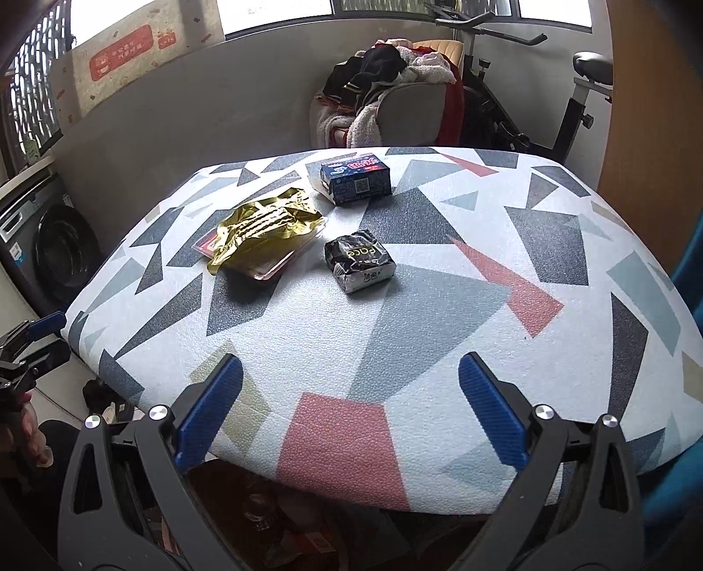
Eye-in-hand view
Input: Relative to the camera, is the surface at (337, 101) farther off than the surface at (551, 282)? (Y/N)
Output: Y
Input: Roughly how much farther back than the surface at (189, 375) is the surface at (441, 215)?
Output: by 11 centimeters
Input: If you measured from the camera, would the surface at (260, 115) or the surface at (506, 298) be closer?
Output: I'd say the surface at (506, 298).
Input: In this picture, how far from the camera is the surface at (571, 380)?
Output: About 14 centimeters.
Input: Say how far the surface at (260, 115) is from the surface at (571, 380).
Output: That's roughly 138 centimeters.
